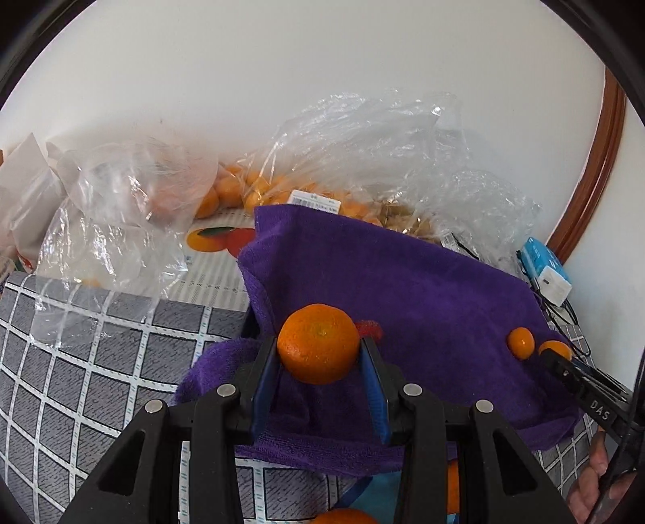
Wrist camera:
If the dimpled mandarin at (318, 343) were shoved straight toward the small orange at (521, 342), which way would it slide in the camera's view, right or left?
Right.

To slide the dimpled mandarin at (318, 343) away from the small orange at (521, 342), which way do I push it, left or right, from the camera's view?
Left.

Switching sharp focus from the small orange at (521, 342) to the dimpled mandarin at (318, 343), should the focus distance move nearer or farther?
Nearer.

